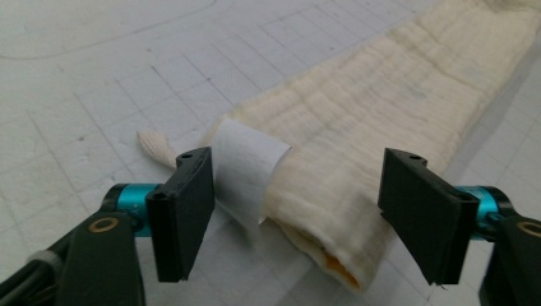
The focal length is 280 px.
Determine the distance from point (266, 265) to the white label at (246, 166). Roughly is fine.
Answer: 4 centimeters.
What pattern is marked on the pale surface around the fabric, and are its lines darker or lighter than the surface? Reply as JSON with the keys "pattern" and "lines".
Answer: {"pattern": "grid", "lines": "darker"}
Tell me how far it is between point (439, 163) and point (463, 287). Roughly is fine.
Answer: 5 centimeters.
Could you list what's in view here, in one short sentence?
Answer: A cream cloth with a white label and a small cord or tassel lies on a pale lined surface, between two black gripper fingers.
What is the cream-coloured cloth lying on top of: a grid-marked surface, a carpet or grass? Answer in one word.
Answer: Grid
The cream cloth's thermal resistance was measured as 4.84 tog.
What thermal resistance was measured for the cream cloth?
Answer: 4.84 tog
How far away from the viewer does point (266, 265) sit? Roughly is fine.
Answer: 10 centimeters.
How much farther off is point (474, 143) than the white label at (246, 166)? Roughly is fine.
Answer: 7 centimeters.
